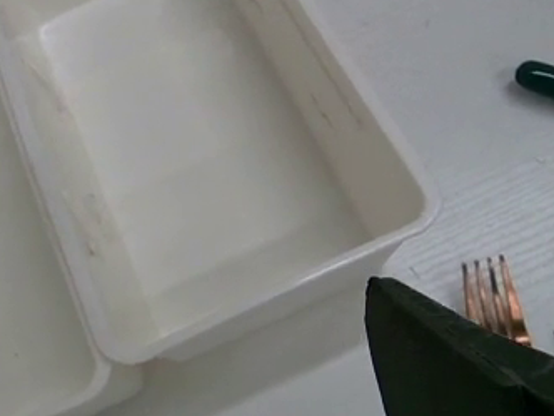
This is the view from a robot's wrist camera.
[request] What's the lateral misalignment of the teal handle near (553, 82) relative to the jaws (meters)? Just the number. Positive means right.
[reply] 0.193
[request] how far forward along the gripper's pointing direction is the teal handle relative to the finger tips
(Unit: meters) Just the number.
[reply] 0.185
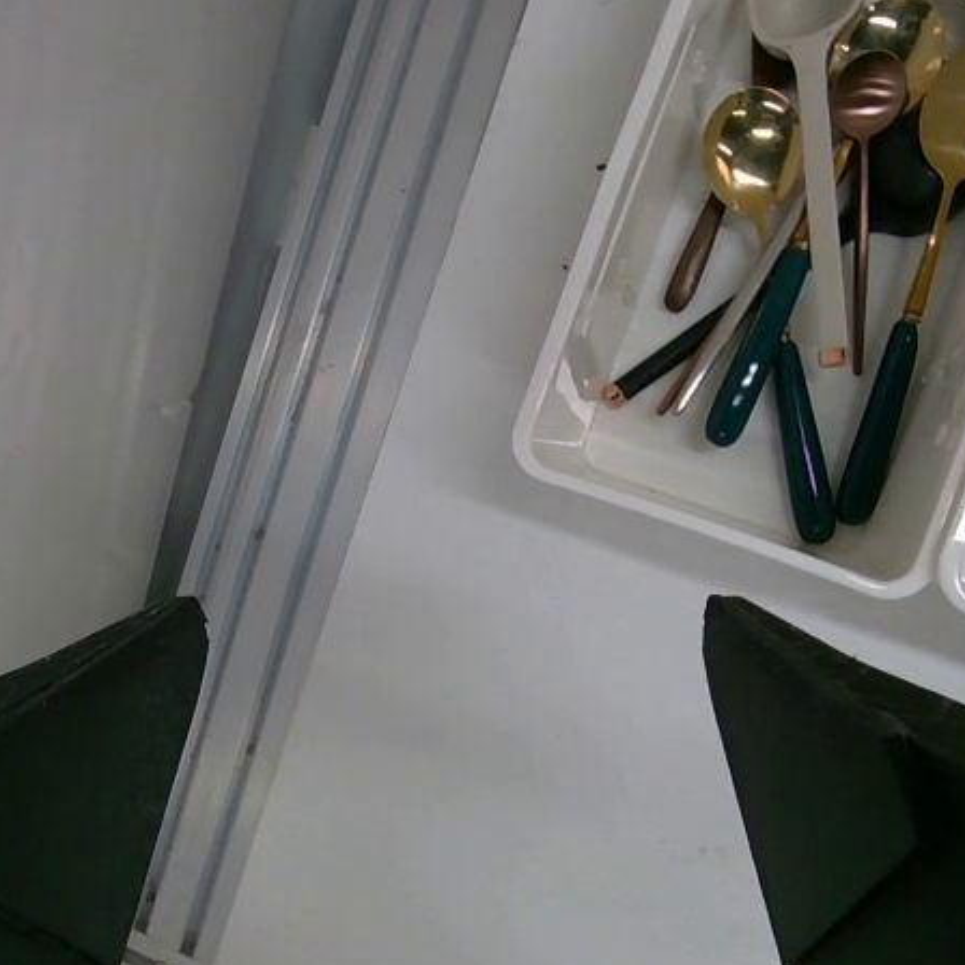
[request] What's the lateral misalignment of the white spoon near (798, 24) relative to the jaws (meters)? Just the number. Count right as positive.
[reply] 0.135
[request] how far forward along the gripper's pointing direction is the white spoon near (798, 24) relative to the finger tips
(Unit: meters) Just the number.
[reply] 0.286
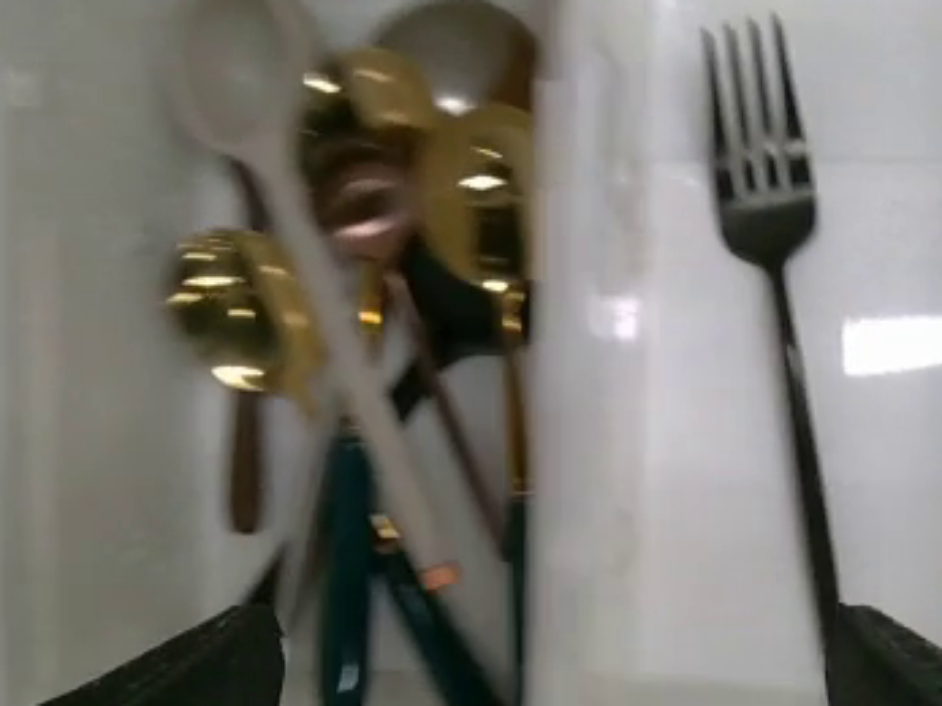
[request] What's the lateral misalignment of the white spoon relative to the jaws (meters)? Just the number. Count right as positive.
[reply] -0.086
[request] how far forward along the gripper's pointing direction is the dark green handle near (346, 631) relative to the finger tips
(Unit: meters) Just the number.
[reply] 0.082
